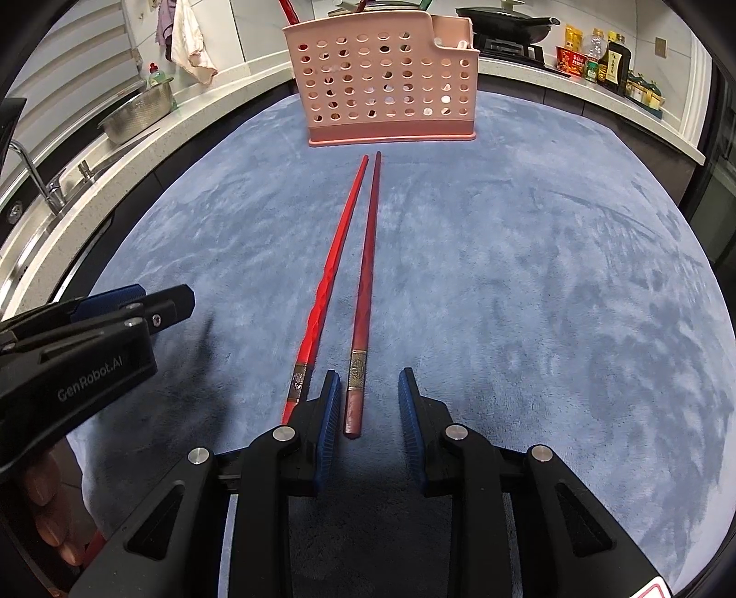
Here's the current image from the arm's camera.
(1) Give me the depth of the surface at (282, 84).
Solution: 22.1 inches
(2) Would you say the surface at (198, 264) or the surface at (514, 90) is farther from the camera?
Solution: the surface at (514, 90)
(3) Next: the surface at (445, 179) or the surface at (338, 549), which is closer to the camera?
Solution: the surface at (338, 549)
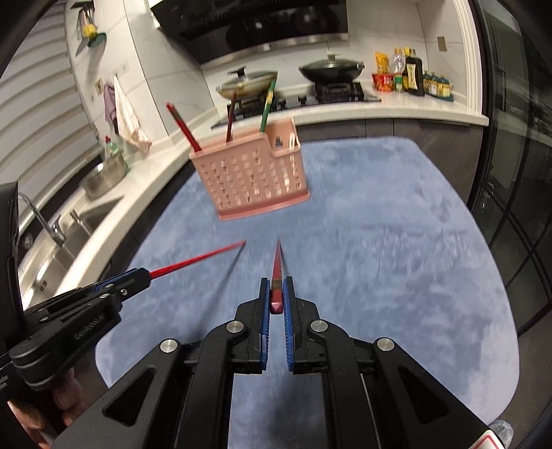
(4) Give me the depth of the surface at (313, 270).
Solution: 11.4 inches
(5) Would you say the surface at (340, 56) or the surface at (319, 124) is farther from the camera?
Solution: the surface at (340, 56)
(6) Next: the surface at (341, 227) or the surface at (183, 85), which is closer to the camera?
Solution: the surface at (341, 227)
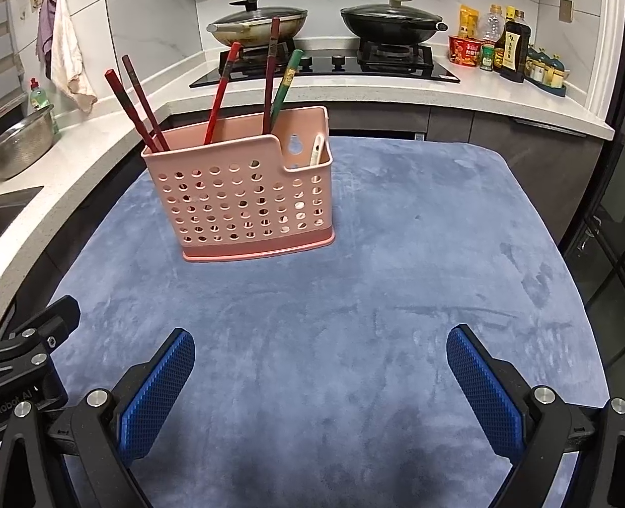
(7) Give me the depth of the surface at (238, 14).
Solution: 29.1 inches
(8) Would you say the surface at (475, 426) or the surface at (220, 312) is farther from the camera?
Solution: the surface at (220, 312)
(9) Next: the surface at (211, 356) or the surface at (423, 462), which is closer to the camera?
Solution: the surface at (423, 462)
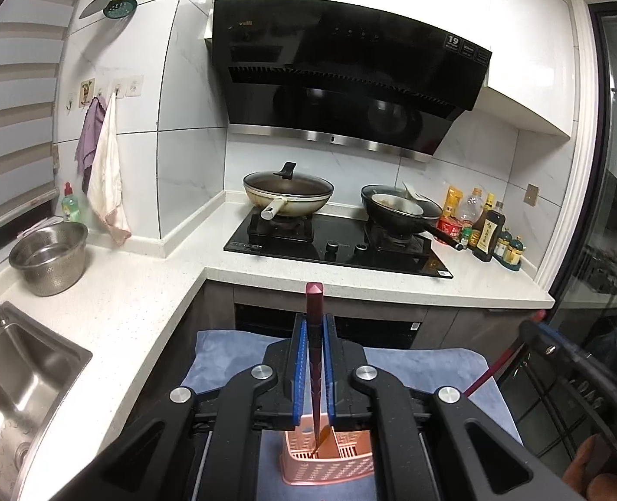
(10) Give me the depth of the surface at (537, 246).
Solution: 35.0 inches
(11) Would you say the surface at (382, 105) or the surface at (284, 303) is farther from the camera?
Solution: the surface at (382, 105)
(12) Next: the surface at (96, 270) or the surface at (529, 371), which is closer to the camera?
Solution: the surface at (96, 270)
